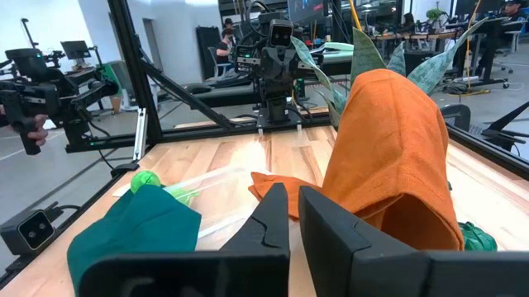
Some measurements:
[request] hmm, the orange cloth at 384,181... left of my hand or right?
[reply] right
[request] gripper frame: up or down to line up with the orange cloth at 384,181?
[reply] down
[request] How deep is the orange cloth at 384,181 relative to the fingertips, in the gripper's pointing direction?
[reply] 0.057 m
